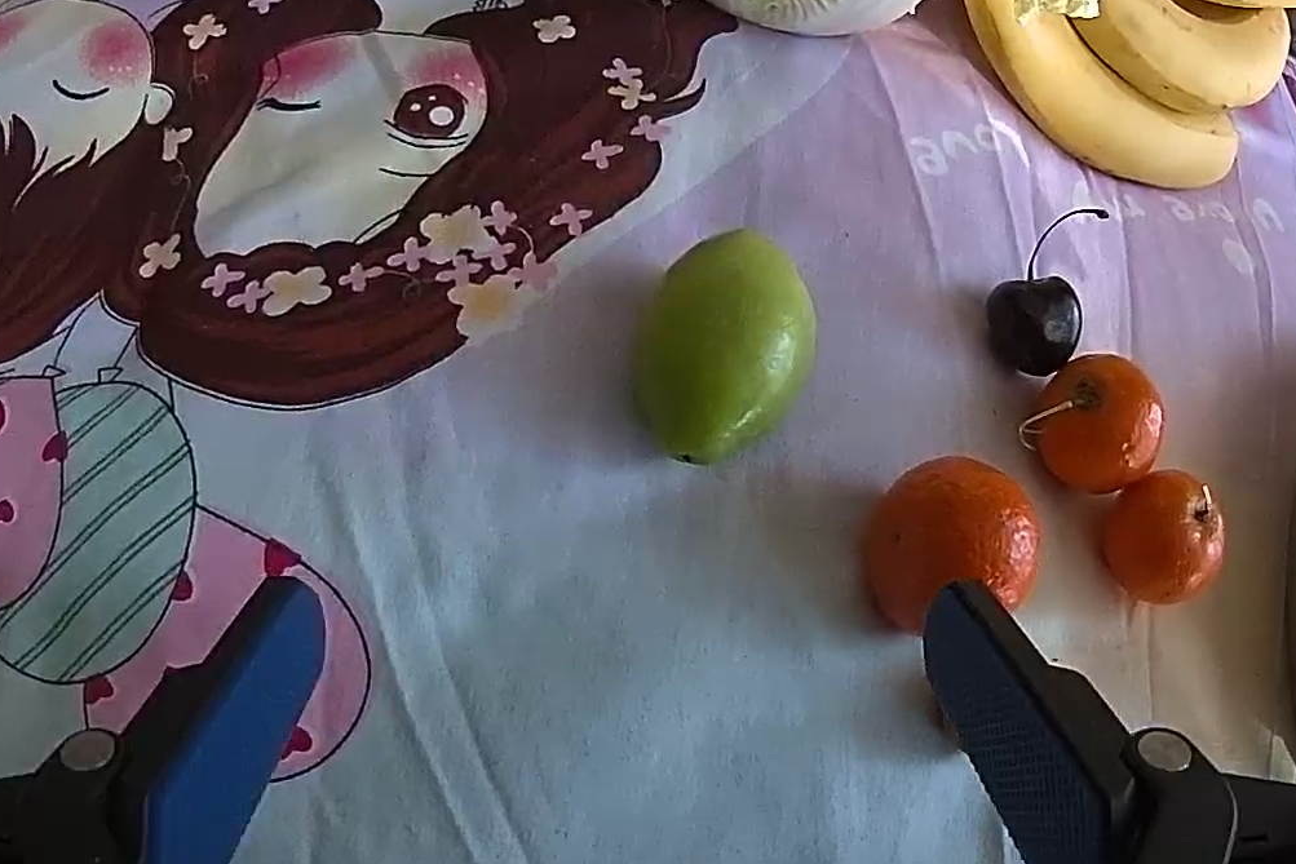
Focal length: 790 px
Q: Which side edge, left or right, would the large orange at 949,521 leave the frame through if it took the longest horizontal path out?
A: left
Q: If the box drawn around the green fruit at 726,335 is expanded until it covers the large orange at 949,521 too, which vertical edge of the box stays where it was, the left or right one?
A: left
